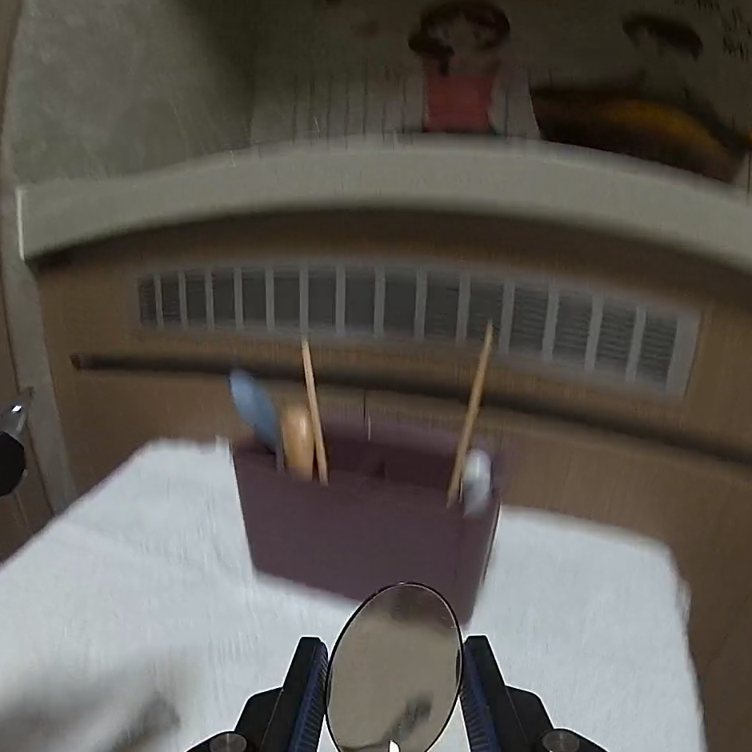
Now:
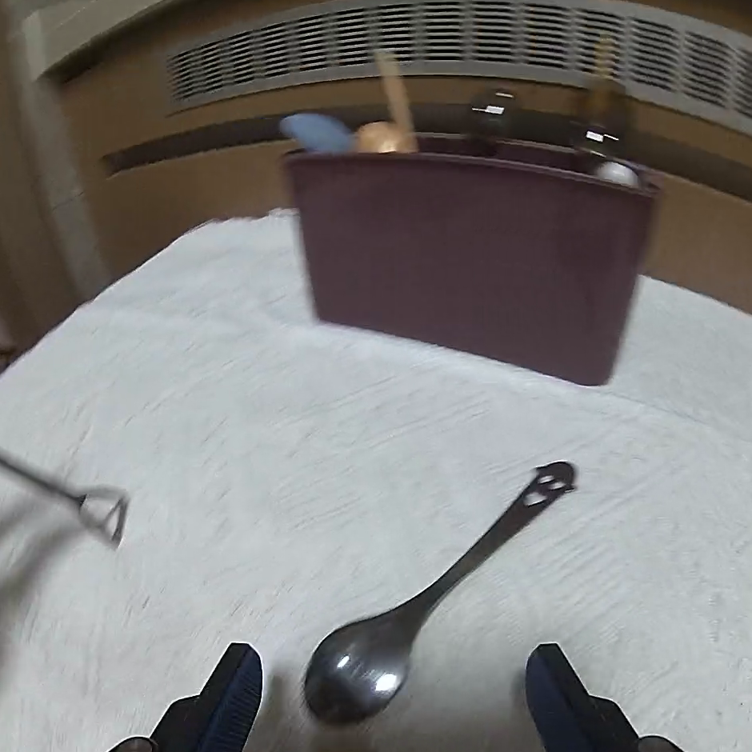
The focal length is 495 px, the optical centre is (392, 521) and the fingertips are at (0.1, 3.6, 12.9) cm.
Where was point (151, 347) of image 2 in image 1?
[128, 582]
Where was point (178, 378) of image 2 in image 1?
[154, 618]
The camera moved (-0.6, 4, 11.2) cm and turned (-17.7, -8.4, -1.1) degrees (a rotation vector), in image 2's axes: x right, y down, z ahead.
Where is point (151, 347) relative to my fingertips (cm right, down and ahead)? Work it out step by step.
Same point in image 1: (128, 582)
Lens distortion: too large to triangulate
Estimated depth: about 27.4 cm
Right of the camera: about -15.4 cm
Down from the camera: about -11.1 cm
From the fingertips = (right, down, depth) - fingertips = (-15.4, -11.1, 27.4) - (0.1, 3.6, 12.9) = (-15.5, -14.7, 14.5) cm
Between the fingers? no
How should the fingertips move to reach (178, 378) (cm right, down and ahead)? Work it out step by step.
Same point in image 1: (154, 618)
Lens distortion: too large to triangulate
Estimated depth: about 24.8 cm
Right of the camera: about -11.9 cm
Down from the camera: about -8.0 cm
From the fingertips = (right, down, depth) - fingertips = (-11.9, -8.0, 24.8) - (0.1, 3.6, 12.9) = (-12.0, -11.6, 11.9) cm
Between the fingers? no
